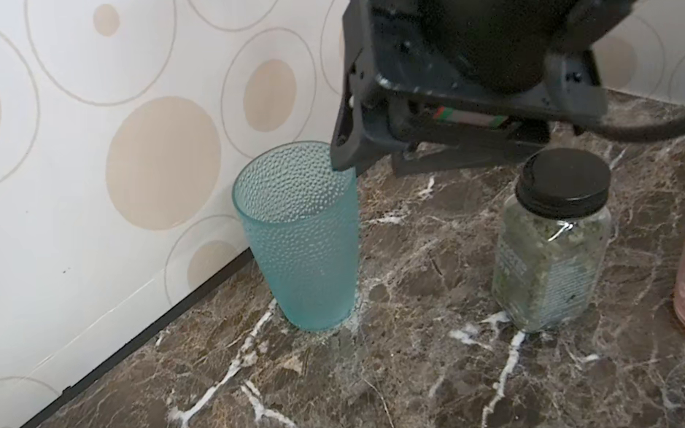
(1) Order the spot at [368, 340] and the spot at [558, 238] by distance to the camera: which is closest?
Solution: the spot at [558, 238]
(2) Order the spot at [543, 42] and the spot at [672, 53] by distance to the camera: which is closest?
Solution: the spot at [543, 42]
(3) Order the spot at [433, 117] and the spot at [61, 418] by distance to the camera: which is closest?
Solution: the spot at [433, 117]
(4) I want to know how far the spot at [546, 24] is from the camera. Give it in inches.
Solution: 7.0 inches
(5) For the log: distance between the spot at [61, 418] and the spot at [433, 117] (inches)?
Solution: 13.1 inches
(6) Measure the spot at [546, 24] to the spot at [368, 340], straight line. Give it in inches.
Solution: 9.3 inches
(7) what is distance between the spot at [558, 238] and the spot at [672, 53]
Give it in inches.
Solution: 14.2 inches
